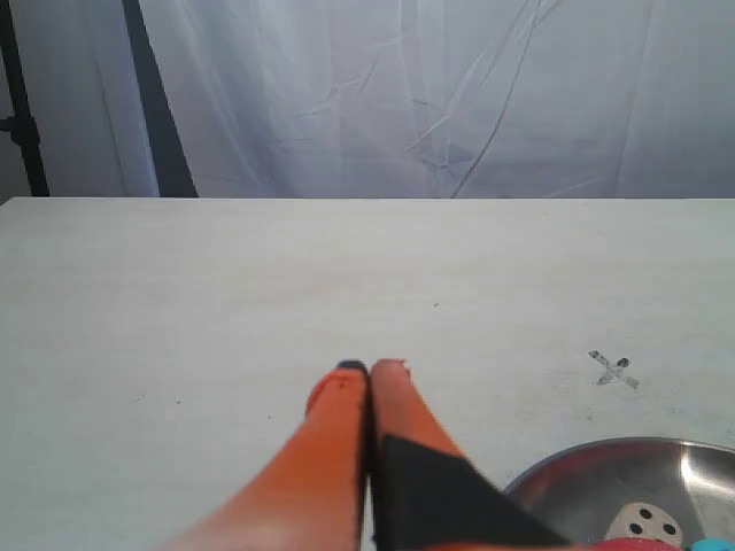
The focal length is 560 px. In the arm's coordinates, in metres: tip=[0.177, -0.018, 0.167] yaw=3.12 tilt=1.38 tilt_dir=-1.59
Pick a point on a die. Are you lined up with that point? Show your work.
Die: at (645, 524)
Spot straight below the gripper: below the image
Error right in the image ≈ 0.133 m
Error up in the image ≈ 0.079 m
Image right, in the arm's axes = (cos(yaw), sin(yaw)) = (cos(3.12), sin(3.12)) = (-1.000, 0.022)
Image up, in the arm's axes = (-sin(yaw), cos(yaw)) = (-0.022, -1.000)
Move = error right × image right + error up × image up = 0.133 × (-1.000, 0.022) + 0.079 × (-0.022, -1.000) = (-0.135, -0.076) m
New position = tip + move = (0.177, -0.018) + (-0.135, -0.076) = (0.042, -0.094) m
Distance to move = √((-0.135)² + (-0.076)²) = 0.155 m
Lined up (within 0.02 m)? 0.155 ≥ 0.02, so no
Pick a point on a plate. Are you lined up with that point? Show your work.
Plate: at (573, 465)
Spot straight below the gripper: below the image
Error right in the image ≈ 0.118 m
Error up in the image ≈ 0.129 m
Image right, in the arm's axes = (cos(yaw), sin(yaw)) = (cos(3.12), sin(3.12)) = (-1.000, 0.022)
Image up, in the arm's axes = (-sin(yaw), cos(yaw)) = (-0.022, -1.000)
Move = error right × image right + error up × image up = 0.118 × (-1.000, 0.022) + 0.129 × (-0.022, -1.000) = (-0.121, -0.126) m
New position = tip + move = (0.177, -0.018) + (-0.121, -0.126) = (0.056, -0.144) m
Distance to move = √((-0.121)² + (-0.126)²) = 0.175 m
Lined up (within 0.02 m)? 0.175 ≥ 0.02, so no
